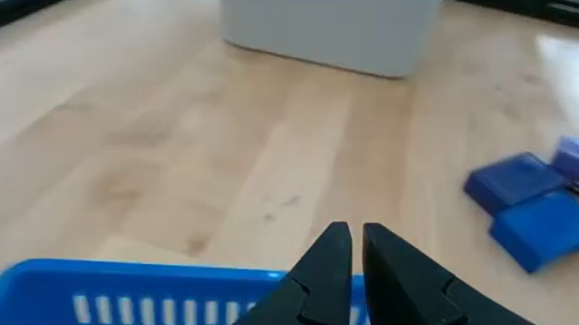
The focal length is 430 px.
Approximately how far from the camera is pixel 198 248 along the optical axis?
0.742ft

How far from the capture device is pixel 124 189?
0.25 meters

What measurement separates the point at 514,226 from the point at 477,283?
4.1 cm

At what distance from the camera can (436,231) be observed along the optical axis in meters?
0.25

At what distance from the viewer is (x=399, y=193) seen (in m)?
0.28

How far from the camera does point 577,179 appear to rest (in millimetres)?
280

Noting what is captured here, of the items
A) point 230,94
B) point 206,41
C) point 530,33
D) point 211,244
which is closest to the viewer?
point 211,244

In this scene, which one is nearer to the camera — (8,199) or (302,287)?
(302,287)

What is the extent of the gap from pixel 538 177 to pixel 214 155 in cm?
21.5

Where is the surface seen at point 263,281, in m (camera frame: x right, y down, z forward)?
(-0.009, 0.043, 0.155)

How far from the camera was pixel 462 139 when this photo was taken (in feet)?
1.08

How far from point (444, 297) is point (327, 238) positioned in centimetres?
3.3

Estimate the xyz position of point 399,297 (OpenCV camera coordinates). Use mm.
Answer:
(19, 23, 73)

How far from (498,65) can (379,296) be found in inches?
17.09

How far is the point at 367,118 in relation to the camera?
0.34 meters

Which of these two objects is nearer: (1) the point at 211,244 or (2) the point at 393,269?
(2) the point at 393,269

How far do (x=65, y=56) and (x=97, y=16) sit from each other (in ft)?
0.27

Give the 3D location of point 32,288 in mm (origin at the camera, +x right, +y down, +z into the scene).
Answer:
(-82, 41, 142)

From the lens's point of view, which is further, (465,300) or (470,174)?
(470,174)

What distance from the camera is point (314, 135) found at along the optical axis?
311 mm

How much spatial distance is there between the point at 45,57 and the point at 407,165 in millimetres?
291

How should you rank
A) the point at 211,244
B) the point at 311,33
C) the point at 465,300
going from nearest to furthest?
1. the point at 465,300
2. the point at 211,244
3. the point at 311,33

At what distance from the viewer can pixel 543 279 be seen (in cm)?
23.4
